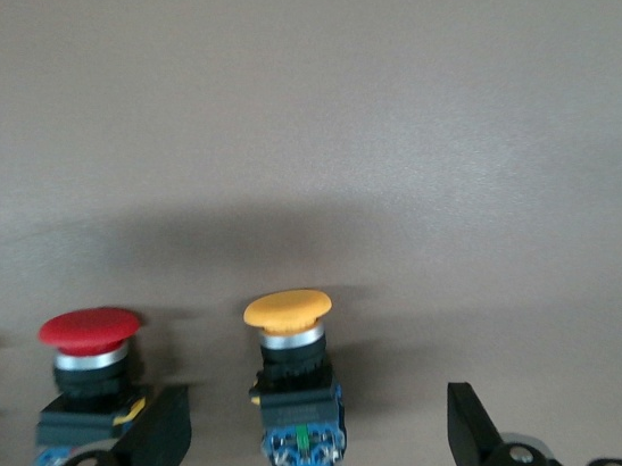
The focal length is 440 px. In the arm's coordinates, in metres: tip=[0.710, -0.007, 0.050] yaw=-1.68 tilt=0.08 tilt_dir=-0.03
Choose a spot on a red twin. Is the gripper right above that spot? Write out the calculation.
Red twin: at (86, 373)
Where the gripper would land: (323, 359)
Gap right in the picture ~ -0.103 m
Gap up in the picture ~ -0.001 m
Picture right, in the arm's axes = (cos(yaw), sin(yaw)) = (cos(-1.68), sin(-1.68)) = (-0.109, -0.994)
Picture up, in the arm's axes = (-sin(yaw), cos(yaw)) = (0.994, -0.109)
Move = gap right * picture right + gap up * picture up = -0.103 * (-0.109, -0.994) + (-0.001) * (0.994, -0.109) = (0.010, 0.102) m
New position = tip + move = (0.710, -0.007) + (0.010, 0.102) = (0.720, 0.095) m
Length of the move = sqrt(0.010**2 + 0.102**2) = 0.102 m
Lined up (within 0.02 m)? 0.102 >= 0.02, so no
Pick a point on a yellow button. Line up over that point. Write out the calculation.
Yellow button: at (296, 384)
Where the gripper would land: (323, 359)
Gap right in the picture ~ -0.012 m
Gap up in the picture ~ -0.009 m
Picture right, in the arm's axes = (cos(yaw), sin(yaw)) = (cos(-1.68), sin(-1.68)) = (-0.109, -0.994)
Picture up, in the arm's axes = (-sin(yaw), cos(yaw)) = (0.994, -0.109)
Move = gap right * picture right + gap up * picture up = -0.012 * (-0.109, -0.994) + (-0.009) * (0.994, -0.109) = (-0.008, 0.013) m
New position = tip + move = (0.710, -0.007) + (-0.008, 0.013) = (0.702, 0.006) m
Length of the move = sqrt((-0.008)**2 + 0.013**2) = 0.015 m
Already lined up (within 0.02 m)? 0.015 < 0.02, so yes
